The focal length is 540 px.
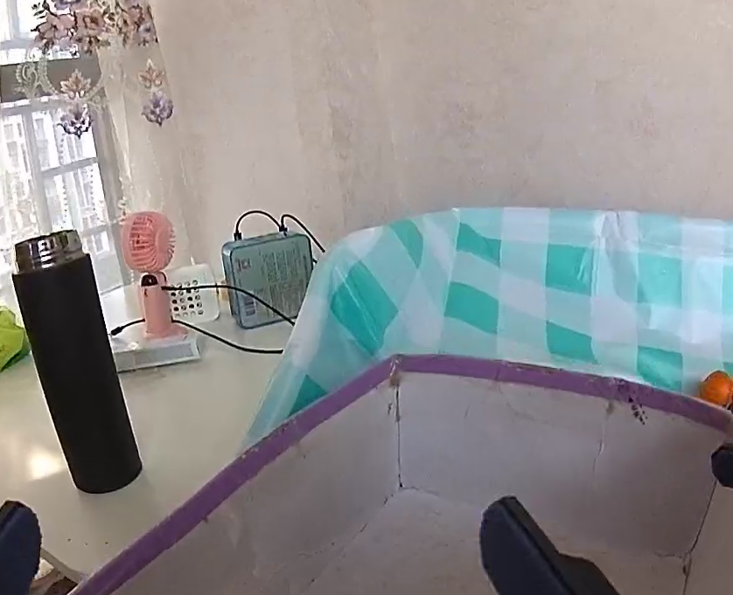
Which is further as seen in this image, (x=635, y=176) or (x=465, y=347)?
(x=635, y=176)

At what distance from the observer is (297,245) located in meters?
0.773

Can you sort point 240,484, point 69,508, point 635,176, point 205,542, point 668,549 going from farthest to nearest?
point 635,176
point 69,508
point 668,549
point 240,484
point 205,542

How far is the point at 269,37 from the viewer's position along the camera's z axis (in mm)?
878

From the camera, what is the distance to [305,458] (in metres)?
0.316

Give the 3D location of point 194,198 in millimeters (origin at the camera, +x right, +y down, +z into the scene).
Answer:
(-351, -212, 1074)

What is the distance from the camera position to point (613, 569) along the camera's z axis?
30.5 centimetres

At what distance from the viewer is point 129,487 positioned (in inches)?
15.92

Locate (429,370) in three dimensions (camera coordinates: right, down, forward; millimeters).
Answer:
(45, 50, 376)

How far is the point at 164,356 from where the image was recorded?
25.62 inches

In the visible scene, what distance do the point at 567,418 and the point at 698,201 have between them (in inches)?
29.91

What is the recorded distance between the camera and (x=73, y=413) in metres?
0.374

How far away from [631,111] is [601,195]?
173mm

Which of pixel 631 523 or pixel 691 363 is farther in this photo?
pixel 691 363

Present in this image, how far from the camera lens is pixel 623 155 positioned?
0.902m

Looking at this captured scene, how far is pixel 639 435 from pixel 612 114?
769 mm

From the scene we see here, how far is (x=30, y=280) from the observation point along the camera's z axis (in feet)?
1.115

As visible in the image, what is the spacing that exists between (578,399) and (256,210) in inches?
31.21

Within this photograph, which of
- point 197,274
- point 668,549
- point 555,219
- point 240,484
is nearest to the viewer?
point 240,484

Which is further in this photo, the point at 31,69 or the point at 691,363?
the point at 31,69

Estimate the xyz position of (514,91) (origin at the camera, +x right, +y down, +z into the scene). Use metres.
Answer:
(0.295, -0.395, 0.958)

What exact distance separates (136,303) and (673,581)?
964 millimetres

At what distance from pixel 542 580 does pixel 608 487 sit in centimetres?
29.5
